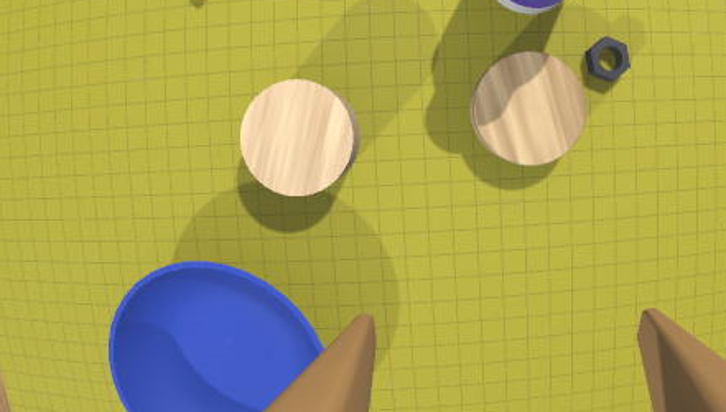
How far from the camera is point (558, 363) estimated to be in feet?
0.94

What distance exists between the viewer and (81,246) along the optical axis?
30.0cm

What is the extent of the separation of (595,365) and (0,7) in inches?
15.53

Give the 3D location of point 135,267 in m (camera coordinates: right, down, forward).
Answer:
(-0.124, 0.035, 0.299)

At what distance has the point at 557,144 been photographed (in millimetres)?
251

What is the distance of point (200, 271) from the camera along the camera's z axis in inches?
10.75

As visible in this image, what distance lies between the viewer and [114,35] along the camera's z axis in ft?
0.93

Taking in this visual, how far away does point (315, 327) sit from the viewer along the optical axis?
29.4cm

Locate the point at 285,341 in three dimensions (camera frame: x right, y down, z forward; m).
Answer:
(-0.040, 0.069, 0.290)

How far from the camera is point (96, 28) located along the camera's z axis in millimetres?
283

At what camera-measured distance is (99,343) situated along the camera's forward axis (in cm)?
30.8
